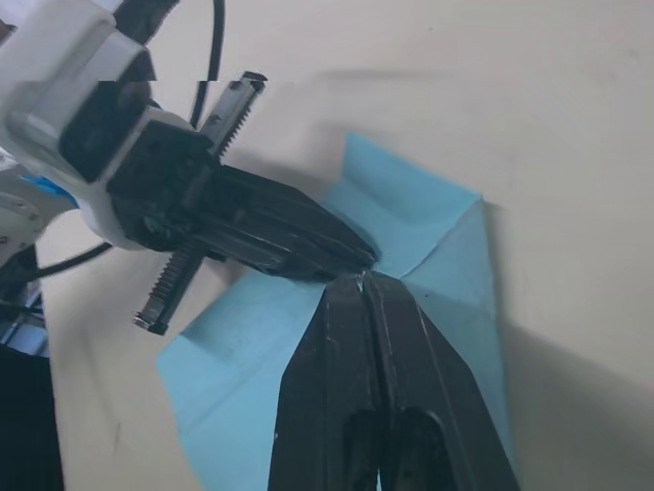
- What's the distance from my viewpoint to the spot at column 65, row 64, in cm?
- I'd estimate 11 centimetres.
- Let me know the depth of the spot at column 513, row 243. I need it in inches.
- It's 5 inches away.
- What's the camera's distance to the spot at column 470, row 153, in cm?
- The spot at column 470, row 153 sits about 14 centimetres away.
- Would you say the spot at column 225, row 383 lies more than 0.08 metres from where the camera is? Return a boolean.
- true
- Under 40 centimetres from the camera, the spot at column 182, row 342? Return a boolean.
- true
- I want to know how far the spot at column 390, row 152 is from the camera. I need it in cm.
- Around 16 centimetres.
